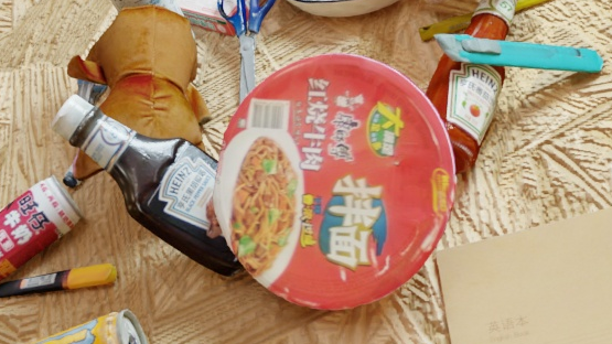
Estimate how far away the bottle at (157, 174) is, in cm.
83.5
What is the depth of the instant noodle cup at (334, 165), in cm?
78.9
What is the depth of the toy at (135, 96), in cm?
94.3
